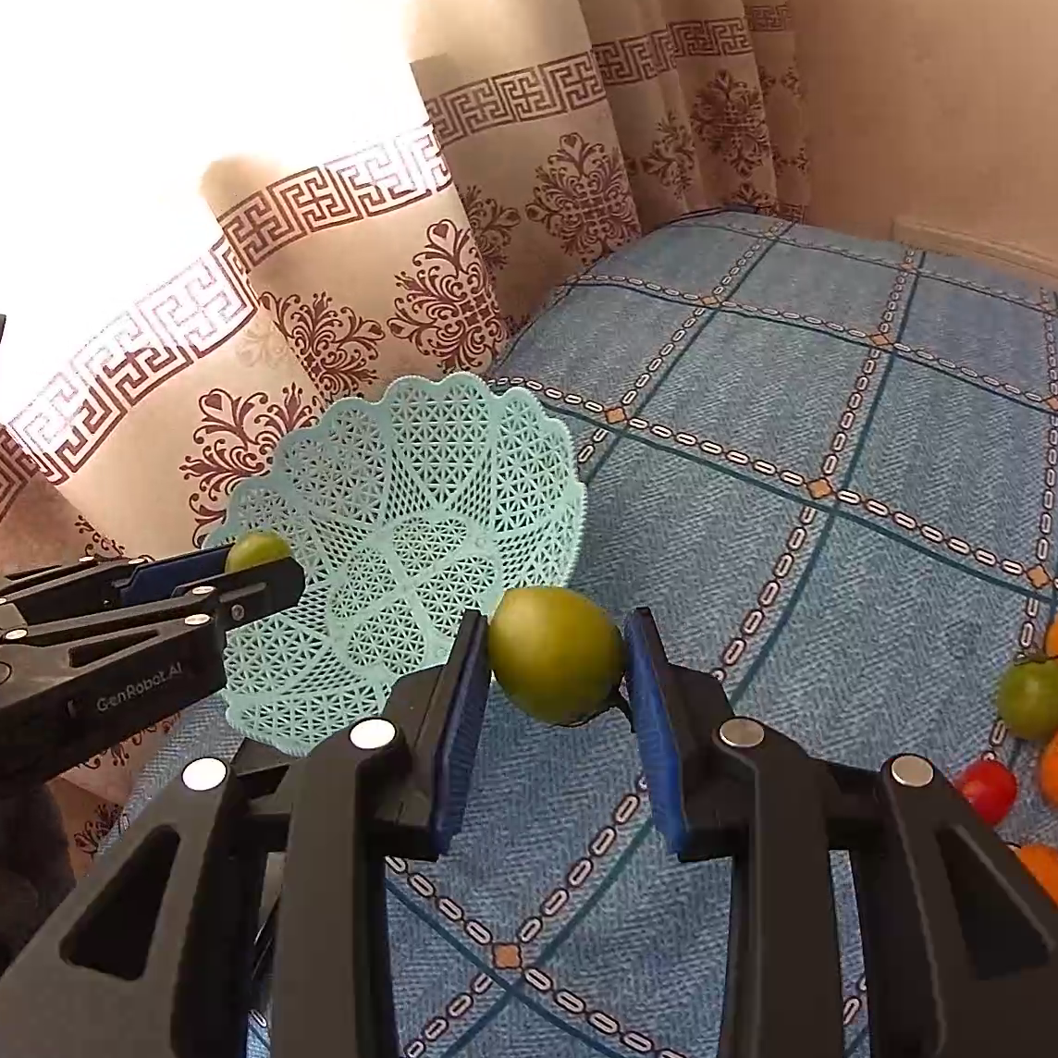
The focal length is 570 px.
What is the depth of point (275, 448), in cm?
31.7
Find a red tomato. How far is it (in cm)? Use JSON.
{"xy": [986, 782], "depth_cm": 14.2}
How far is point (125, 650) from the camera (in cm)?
9.4
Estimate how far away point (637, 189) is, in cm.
54.7
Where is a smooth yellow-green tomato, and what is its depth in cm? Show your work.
Pixel: (554, 648)
Edges: (491, 620), (616, 687)
Apparent span = √((616 − 491)² + (687 − 620)²) = 142 px
Physical span ≈ 2.9 cm
Distance from the camera = focal length × physical span / apparent span = 570 × 2.9 / 142 = 11.6 cm
